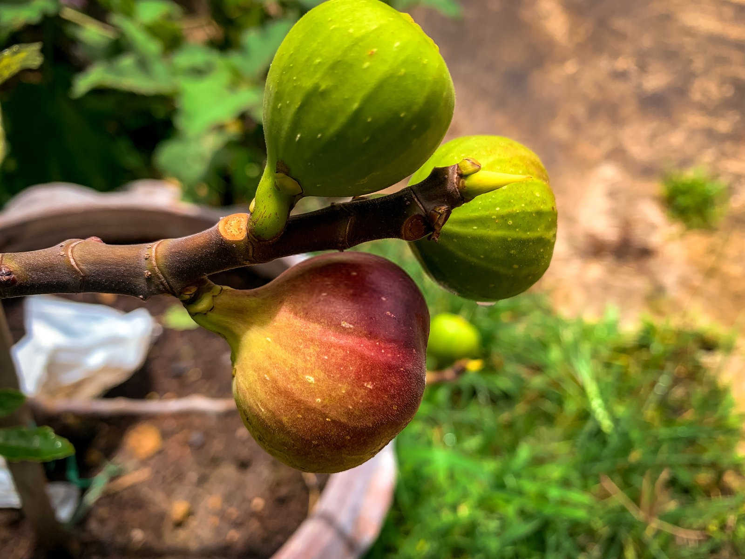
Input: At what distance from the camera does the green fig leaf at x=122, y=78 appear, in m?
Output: approximately 0.833 m
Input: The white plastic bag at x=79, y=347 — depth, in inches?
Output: approximately 26.2 in
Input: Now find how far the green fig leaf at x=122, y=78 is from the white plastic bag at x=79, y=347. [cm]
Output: approximately 32.2 cm
